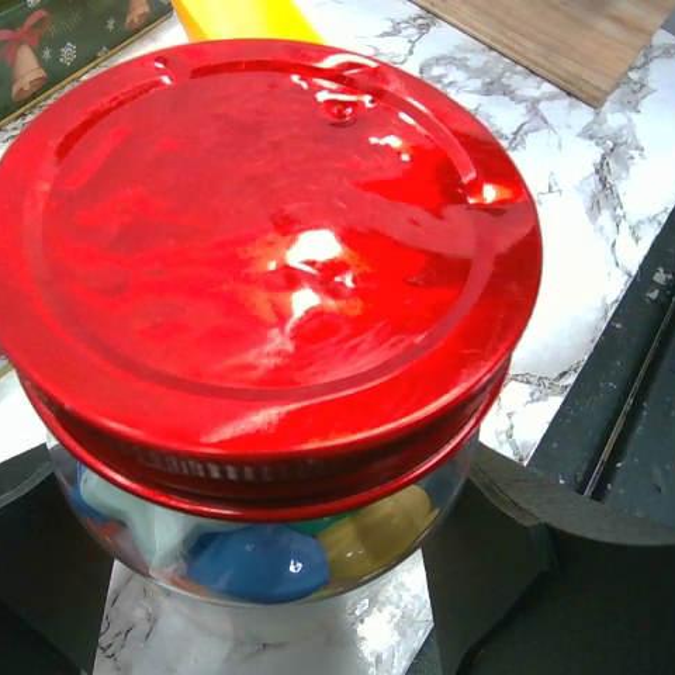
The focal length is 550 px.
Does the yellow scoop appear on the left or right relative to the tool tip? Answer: left
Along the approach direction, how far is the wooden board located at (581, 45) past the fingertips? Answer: 12.9 inches
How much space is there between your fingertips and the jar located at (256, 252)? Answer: 3.8 inches
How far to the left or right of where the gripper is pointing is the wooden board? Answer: 8.3 inches right
